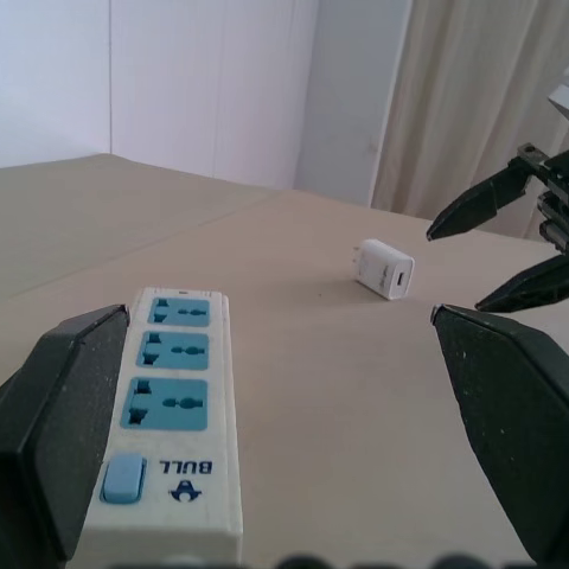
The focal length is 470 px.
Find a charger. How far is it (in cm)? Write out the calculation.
Location: (385, 268)
Edge pixels: (357, 257), (409, 283)
Size in pixels = sqrt((409 - 357)**2 + (283 - 257)**2) = 58 px
Actual size ~ 5.0 cm
Depth = focal length * actual size / size in pixels = 470 * 5.0 / 58 = 40.5 cm
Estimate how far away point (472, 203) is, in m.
0.311
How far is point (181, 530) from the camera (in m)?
0.138
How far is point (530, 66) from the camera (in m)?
1.219
